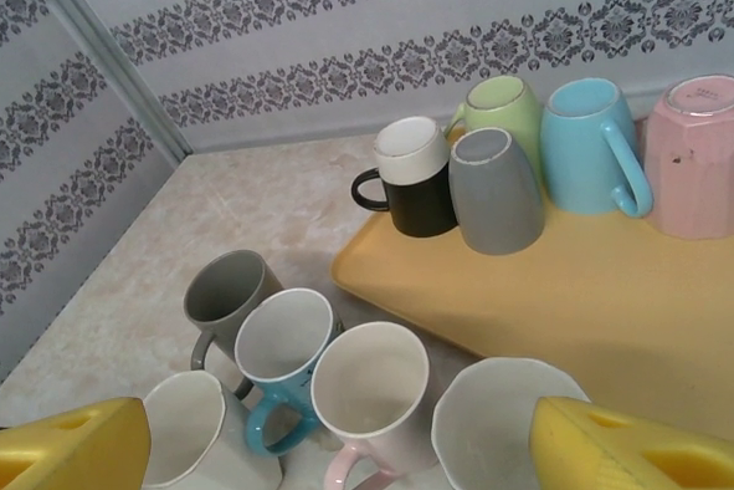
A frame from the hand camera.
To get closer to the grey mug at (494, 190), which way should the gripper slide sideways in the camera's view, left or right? right
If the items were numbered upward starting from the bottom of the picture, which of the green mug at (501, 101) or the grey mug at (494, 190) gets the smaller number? the grey mug
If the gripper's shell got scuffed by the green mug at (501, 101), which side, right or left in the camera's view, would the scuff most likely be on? right
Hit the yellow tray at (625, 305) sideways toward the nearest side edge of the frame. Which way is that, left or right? right
